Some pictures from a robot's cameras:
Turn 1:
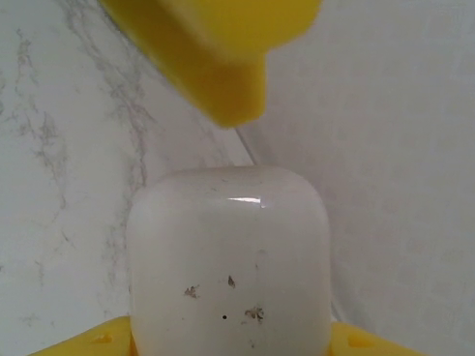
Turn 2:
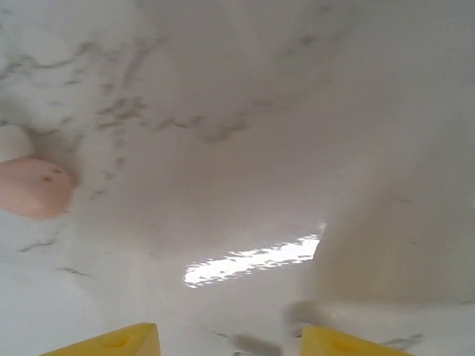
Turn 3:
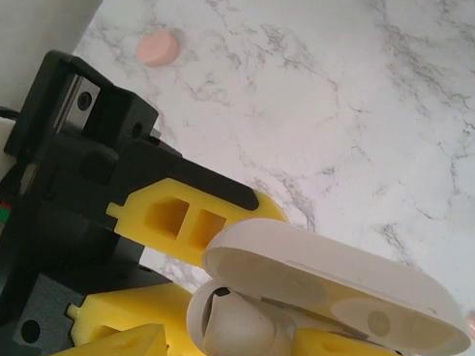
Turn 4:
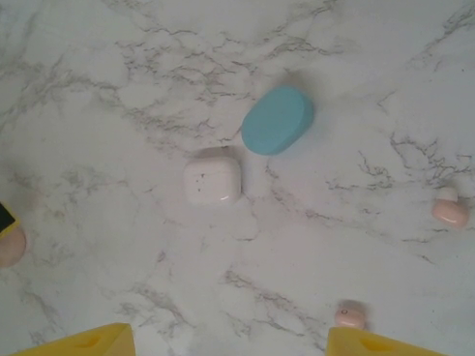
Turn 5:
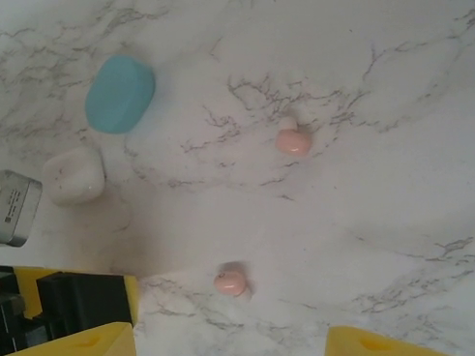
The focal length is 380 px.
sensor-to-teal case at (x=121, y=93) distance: 272 millimeters.
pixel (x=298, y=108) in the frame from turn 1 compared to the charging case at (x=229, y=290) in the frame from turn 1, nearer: The charging case at (x=229, y=290) in the frame from turn 1.
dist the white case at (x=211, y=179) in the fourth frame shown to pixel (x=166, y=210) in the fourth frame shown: 82 millimeters.
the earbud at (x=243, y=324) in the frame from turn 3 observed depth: 90 millimeters.
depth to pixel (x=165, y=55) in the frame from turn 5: 285 millimeters.
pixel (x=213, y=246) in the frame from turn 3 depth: 83 millimeters.
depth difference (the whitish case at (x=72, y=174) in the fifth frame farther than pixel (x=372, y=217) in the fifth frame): 79 millimeters.
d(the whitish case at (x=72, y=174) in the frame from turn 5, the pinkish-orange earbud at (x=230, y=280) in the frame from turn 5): 155 millimeters.
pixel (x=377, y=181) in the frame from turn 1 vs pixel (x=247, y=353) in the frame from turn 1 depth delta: 487 millimeters.
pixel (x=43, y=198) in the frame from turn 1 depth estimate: 395 millimeters.
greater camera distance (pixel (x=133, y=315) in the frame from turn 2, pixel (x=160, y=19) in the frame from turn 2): Pixel (x=133, y=315) in the frame from turn 2.
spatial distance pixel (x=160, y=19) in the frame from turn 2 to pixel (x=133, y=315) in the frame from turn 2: 90 millimeters.
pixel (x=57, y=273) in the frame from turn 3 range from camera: 105 millimeters.
